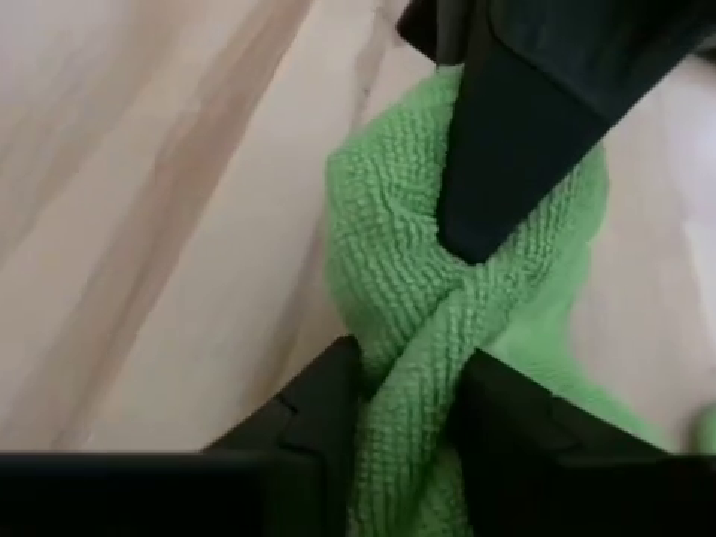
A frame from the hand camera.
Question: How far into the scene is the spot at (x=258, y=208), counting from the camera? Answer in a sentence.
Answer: I'd estimate 18.8 centimeters.

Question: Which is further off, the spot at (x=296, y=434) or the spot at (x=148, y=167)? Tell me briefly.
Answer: Probably the spot at (x=148, y=167).

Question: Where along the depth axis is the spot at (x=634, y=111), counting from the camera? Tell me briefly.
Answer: Estimated at 32.3 centimeters.

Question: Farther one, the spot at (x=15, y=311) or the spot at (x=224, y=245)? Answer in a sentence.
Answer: The spot at (x=224, y=245) is deeper.

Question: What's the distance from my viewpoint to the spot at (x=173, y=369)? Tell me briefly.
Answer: Roughly 14.7 centimeters.

